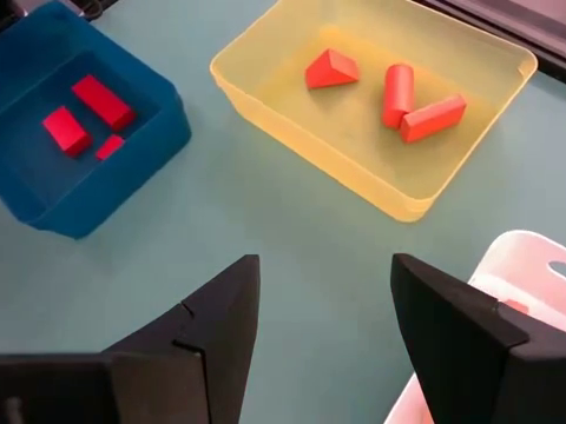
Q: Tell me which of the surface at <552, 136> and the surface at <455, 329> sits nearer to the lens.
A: The surface at <455, 329>
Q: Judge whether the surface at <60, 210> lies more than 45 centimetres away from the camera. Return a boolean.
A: False
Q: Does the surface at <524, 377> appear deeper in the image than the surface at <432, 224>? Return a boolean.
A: False
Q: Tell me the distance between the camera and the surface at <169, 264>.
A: Approximately 37.4 centimetres
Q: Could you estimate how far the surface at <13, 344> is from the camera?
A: Approximately 36.6 centimetres
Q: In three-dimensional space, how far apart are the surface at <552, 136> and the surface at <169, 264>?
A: Approximately 39.2 centimetres
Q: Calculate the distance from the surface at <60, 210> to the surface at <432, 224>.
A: Approximately 33.5 centimetres
